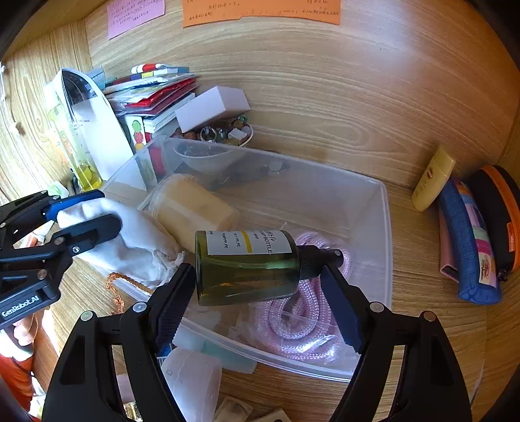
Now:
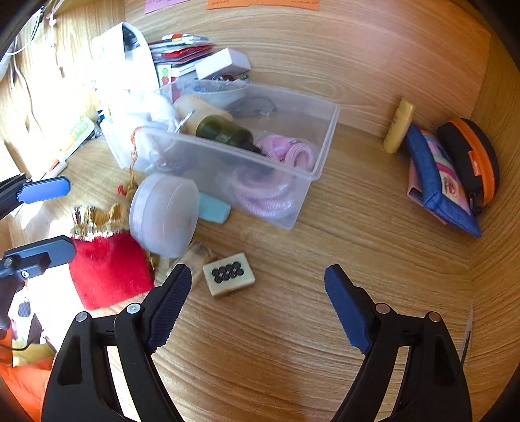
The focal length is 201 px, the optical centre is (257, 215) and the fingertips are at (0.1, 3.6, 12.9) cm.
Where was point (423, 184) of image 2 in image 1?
[461, 271]
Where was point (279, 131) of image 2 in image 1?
[298, 209]
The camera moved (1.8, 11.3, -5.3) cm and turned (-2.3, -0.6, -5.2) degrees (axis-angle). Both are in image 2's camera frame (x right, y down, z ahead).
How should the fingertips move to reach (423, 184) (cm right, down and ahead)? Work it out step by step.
Same point in image 1: (461, 271)
Lens distortion: too large to triangulate
Depth ~ 17.7 cm
Right of the camera ~ 19.9 cm
Down from the camera ~ -3.7 cm
Offset = (right, down, depth) - fingertips = (19.9, -3.7, 17.7) - (0.1, 3.6, 12.9) = (19.8, -7.3, 4.8) cm
If I closed now, would that point be between the fingertips? no
